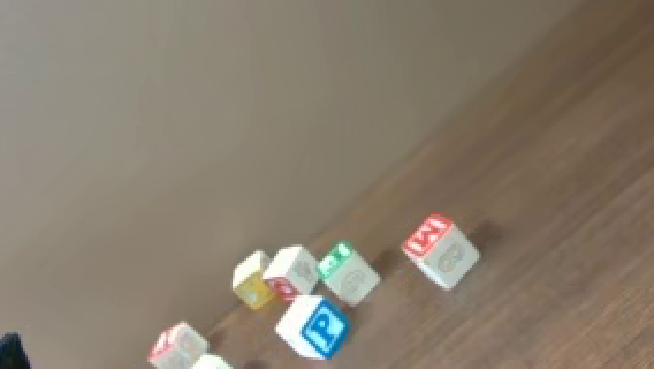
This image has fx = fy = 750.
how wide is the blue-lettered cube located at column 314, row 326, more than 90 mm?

no

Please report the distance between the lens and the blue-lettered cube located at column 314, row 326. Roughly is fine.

~489 mm

